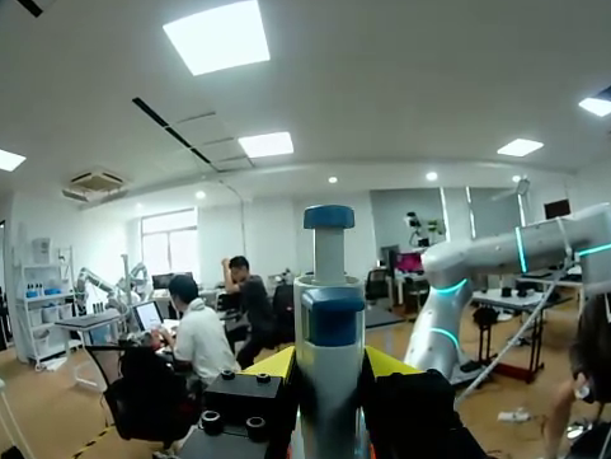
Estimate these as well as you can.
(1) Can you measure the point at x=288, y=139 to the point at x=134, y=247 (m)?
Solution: 4.7 m.
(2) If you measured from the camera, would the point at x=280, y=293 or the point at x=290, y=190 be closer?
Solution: The point at x=280, y=293.
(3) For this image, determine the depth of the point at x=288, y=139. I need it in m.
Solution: 3.0 m.
